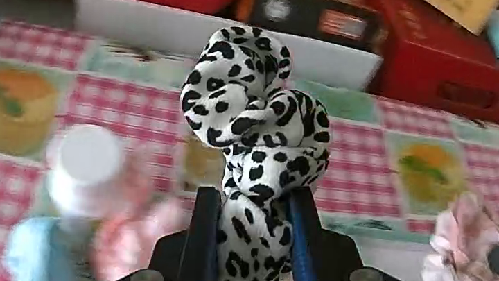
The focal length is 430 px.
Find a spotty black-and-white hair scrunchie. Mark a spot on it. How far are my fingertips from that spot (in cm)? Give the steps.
Where the fingertips would meet: pixel (248, 201), depth ≈ 13.1 cm
Spotty black-and-white hair scrunchie: pixel (256, 141), depth ≈ 11.5 cm
Forward = object depth − fingertip depth = 11.5 − 13.1 = -1.6 cm
Right of the fingertips ≈ 0.2 cm
Down from the fingertips ≈ -2.1 cm
Total distance = √(forward² + right² + down²) = √((-1.6)² + 0.2² + (-2.1)²) = 2.6 cm
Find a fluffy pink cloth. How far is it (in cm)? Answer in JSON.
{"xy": [129, 232], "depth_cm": 27.7}
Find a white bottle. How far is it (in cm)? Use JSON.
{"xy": [83, 166], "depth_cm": 26.5}
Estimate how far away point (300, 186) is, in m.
0.115
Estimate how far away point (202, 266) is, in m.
0.080
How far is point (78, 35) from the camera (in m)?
0.481
